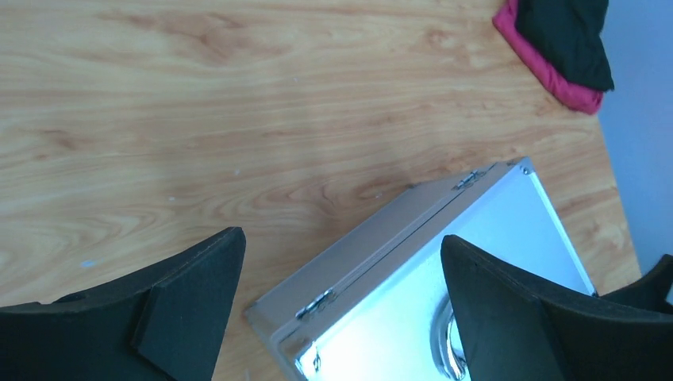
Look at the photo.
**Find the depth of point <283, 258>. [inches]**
13.8 in

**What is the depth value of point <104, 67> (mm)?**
304 mm

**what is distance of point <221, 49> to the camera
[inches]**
13.8 in

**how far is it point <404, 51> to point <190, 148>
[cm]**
30.3 cm

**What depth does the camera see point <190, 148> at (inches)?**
12.9 in

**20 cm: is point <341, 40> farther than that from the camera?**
yes

